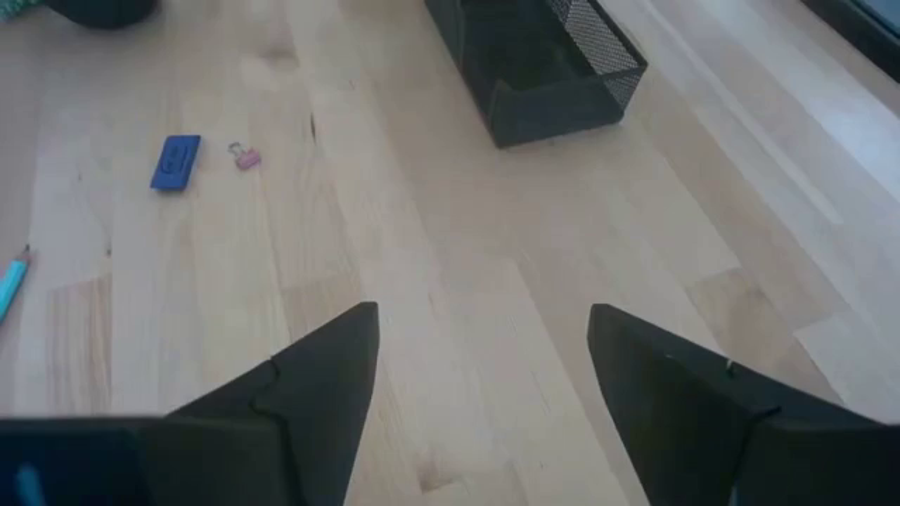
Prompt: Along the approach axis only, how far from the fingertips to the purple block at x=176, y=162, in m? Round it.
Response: 0.21 m

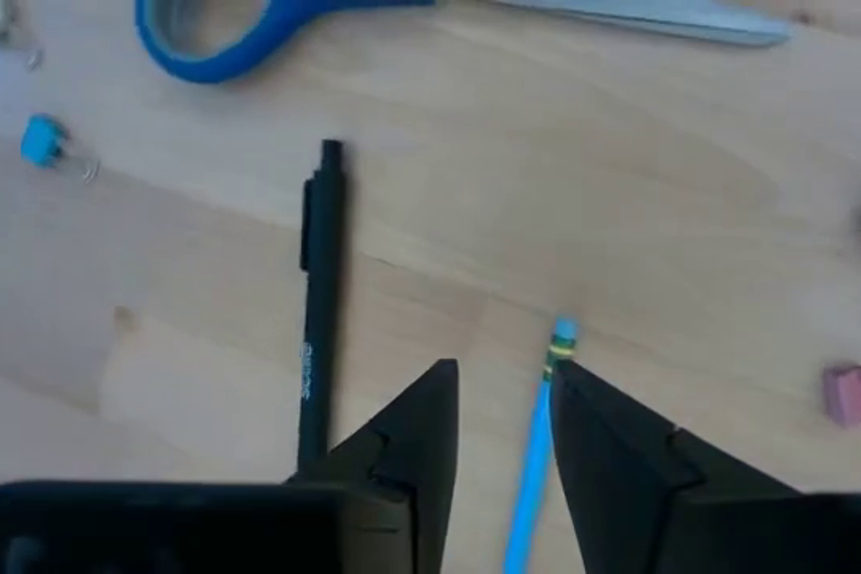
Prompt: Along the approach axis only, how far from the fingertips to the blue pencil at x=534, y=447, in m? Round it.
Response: 0.04 m

